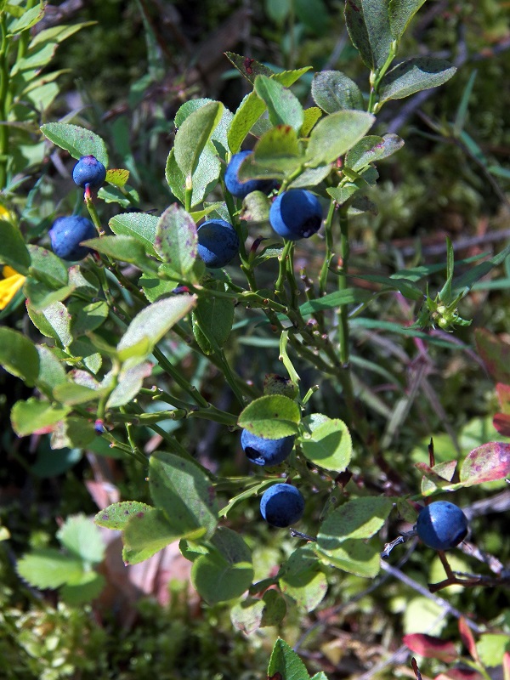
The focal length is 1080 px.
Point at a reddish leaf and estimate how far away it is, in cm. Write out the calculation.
Position in the image: (431, 647)
Opposite edges: (403, 637), (457, 655)
Span in the image = √((457 − 403)² + (655 − 637)²) = 57 px
Actual span ≈ 1.2 cm
Distance from the camera = focal length × actual span ÷ span in the image = 1080 × 1.2 ÷ 57 = 22.7 cm
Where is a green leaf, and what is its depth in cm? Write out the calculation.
Position in the image: (184, 495)
Opposite edges: (157, 451), (208, 537)
Span in the image = √((208 − 157)² + (537 − 451)²) = 100 px
Actual span ≈ 1.4 cm
Distance from the camera = focal length × actual span ÷ span in the image = 1080 × 1.4 ÷ 100 = 15.1 cm
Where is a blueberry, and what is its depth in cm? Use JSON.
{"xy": [266, 448], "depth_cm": 16.4}
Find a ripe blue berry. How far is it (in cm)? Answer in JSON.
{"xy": [296, 214], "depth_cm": 15.2}
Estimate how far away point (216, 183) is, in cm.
17.5
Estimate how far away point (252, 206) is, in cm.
15.6
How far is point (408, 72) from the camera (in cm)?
17.8
